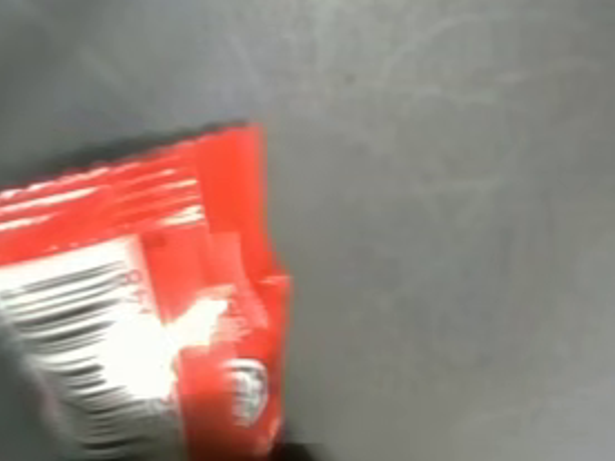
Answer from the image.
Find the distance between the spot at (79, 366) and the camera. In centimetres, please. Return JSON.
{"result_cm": 8.3}
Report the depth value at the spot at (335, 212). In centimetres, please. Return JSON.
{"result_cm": 9.9}
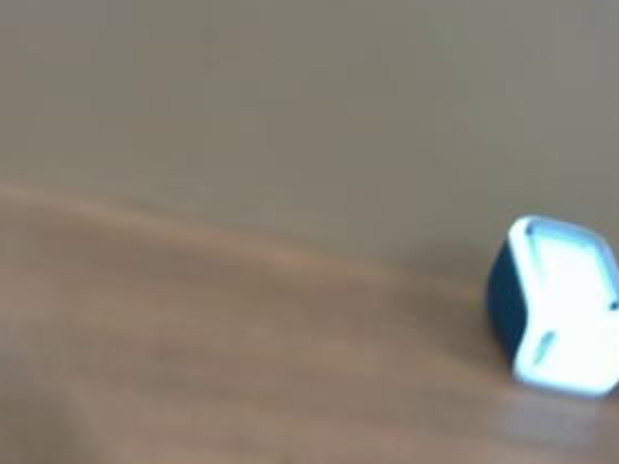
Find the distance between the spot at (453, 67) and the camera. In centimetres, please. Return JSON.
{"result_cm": 59.9}
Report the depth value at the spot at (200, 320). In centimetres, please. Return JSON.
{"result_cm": 50.0}
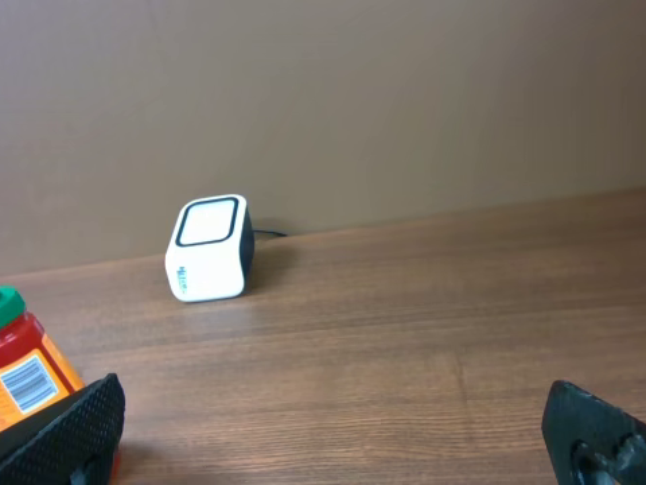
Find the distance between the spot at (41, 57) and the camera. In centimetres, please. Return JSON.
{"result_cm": 55.2}
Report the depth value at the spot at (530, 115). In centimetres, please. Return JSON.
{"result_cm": 55.6}
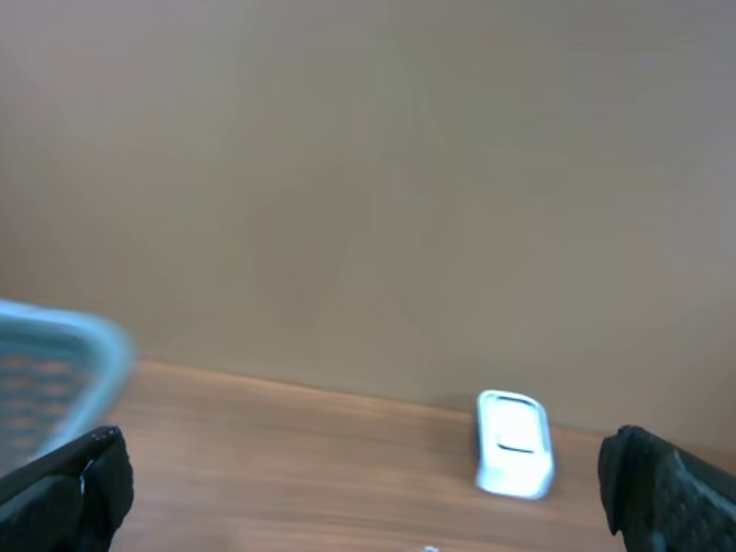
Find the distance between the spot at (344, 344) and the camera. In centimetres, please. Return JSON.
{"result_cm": 76.0}
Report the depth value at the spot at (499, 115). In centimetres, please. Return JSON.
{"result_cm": 58.0}
